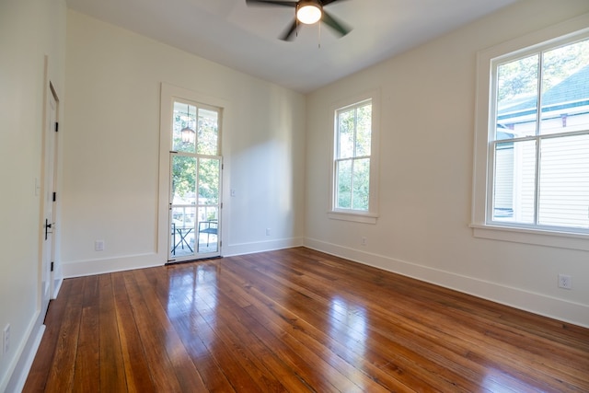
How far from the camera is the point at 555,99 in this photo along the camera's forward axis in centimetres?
257

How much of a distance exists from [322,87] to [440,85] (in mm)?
2361

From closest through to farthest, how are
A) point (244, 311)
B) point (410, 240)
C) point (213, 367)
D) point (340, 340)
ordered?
point (213, 367) → point (340, 340) → point (244, 311) → point (410, 240)

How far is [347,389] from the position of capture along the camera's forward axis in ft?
4.96

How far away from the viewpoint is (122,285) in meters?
3.03

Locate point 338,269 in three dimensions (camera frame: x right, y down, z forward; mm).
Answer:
(663, 1103, 3949)

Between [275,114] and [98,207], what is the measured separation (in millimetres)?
3323

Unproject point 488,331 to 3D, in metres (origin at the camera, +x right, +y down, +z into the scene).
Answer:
(1.65, 1.15, 2.22)

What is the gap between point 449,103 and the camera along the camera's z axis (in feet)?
10.8

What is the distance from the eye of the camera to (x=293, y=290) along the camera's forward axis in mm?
3047

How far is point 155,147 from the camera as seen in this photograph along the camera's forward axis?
3.81 m

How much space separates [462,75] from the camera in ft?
10.4

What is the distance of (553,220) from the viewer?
2553mm

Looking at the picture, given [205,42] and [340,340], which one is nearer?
[340,340]

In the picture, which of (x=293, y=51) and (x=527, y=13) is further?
(x=293, y=51)

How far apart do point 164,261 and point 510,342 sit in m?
4.10

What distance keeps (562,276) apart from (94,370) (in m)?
3.90

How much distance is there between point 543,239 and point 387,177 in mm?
1900

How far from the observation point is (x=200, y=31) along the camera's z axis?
11.5 ft

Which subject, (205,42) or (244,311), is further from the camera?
(205,42)

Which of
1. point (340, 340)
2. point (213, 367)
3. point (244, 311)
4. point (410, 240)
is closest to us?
point (213, 367)

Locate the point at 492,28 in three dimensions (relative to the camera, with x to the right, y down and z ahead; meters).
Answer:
(2.22, -1.88, 2.92)

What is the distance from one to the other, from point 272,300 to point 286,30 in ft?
9.81
